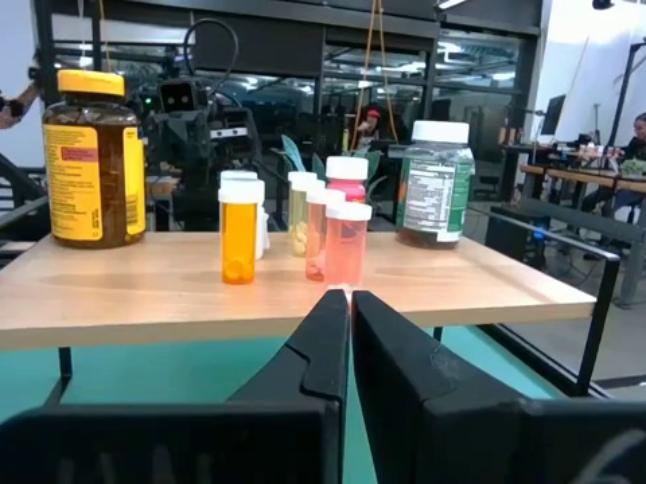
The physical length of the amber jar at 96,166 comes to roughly 129 mm.
